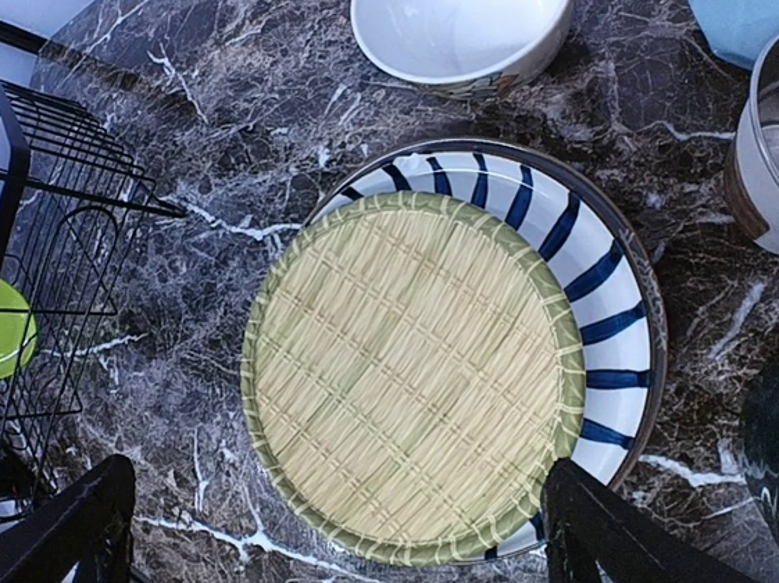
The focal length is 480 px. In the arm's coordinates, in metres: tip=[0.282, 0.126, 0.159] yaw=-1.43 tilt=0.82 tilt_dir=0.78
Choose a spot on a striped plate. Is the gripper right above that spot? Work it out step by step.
Striped plate: pixel (601, 278)
Going straight down, the gripper lands at: (488, 411)
Offset right in the picture ≈ 0.050 m
Offset up in the picture ≈ 0.055 m
Picture right, in the arm's axes = (cos(yaw), sin(yaw)) = (cos(-1.43), sin(-1.43)) = (0.140, -0.990)
Picture up, in the arm's axes = (-sin(yaw), cos(yaw)) = (0.990, 0.140)
Move = offset right × picture right + offset up × picture up = 0.050 × (0.140, -0.990) + 0.055 × (0.990, 0.140) = (0.061, -0.042) m
Target = tip + move = (0.282, 0.126) + (0.061, -0.042) = (0.343, 0.084) m
Distance to move = √(0.061² + (-0.042)²) = 0.074 m
Lined up (within 0.02 m)? 0.074 ≥ 0.02, so no
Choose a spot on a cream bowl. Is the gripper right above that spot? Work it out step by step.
Cream bowl: pixel (463, 0)
Going straight down, the gripper lands at: (488, 411)
Offset right in the picture ≈ 0.000 m
Offset up in the picture ≈ 0.220 m
Picture right, in the arm's axes = (cos(yaw), sin(yaw)) = (cos(-1.43), sin(-1.43)) = (0.140, -0.990)
Picture up, in the arm's axes = (-sin(yaw), cos(yaw)) = (0.990, 0.140)
Move = offset right × picture right + offset up × picture up = 0.000 × (0.140, -0.990) + 0.220 × (0.990, 0.140) = (0.218, 0.031) m
Target = tip + move = (0.282, 0.126) + (0.218, 0.031) = (0.500, 0.157) m
Distance to move = √(0.218² + 0.031²) = 0.220 m
Lined up (within 0.02 m)? 0.220 ≥ 0.02, so no
